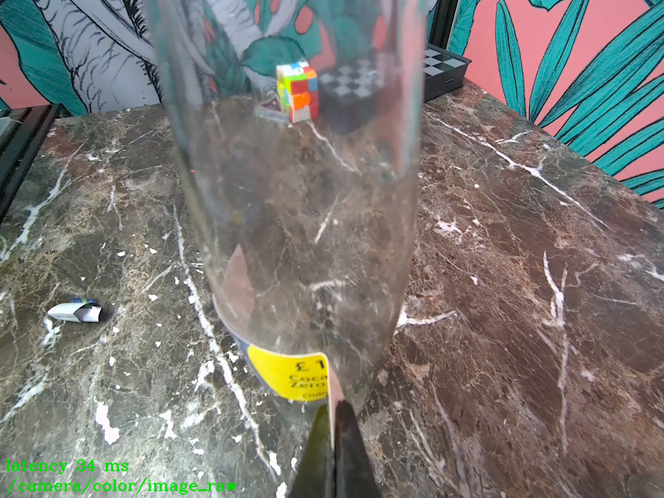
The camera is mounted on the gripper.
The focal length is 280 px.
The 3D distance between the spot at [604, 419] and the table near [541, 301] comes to 0.086 m.
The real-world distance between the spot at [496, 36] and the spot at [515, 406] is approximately 0.559 m.
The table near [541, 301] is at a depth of 0.245 m.
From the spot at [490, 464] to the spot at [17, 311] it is 0.390 m.
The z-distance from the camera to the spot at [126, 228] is 0.302 m.
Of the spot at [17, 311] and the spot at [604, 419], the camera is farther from the spot at [17, 311].
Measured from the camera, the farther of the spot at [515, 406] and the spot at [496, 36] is the spot at [496, 36].
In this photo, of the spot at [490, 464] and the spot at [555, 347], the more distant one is the spot at [555, 347].
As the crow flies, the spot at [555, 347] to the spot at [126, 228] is 0.419 m.
